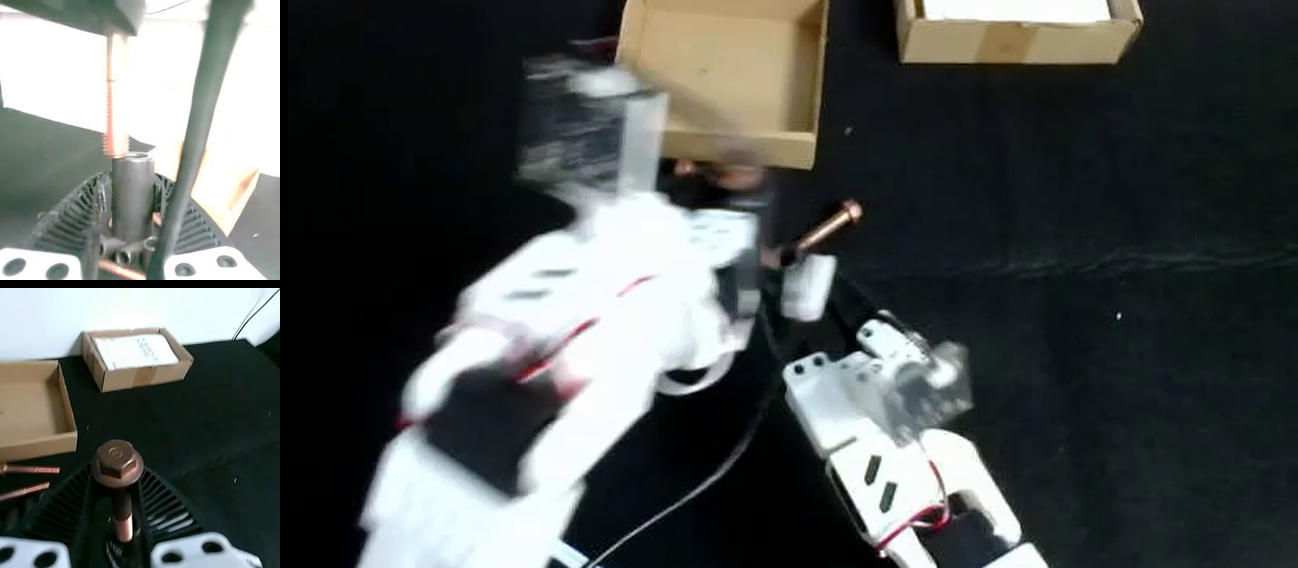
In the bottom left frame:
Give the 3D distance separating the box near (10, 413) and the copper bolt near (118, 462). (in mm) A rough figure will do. 335mm
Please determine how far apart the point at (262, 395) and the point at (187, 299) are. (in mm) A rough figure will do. 254mm
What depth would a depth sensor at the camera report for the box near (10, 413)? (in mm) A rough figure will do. 387mm
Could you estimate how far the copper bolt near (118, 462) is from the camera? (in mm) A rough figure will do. 108mm
